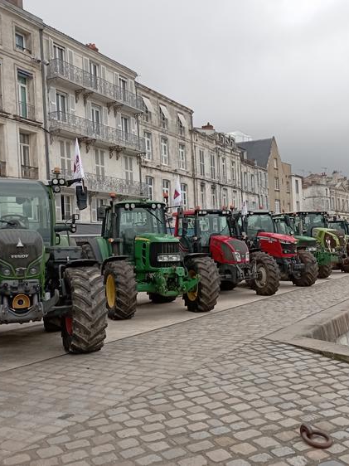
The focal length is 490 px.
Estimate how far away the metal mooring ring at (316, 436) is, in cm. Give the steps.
Edges: (299, 428), (333, 443)
True span ≈ 26.7 cm
Span in the image = sqrt((333 - 299)^2 + (443 - 428)^2) = 37 px
Distance from the camera = focal length * true span / span in the image = 490 * 26.7 / 37 = 353.6 cm
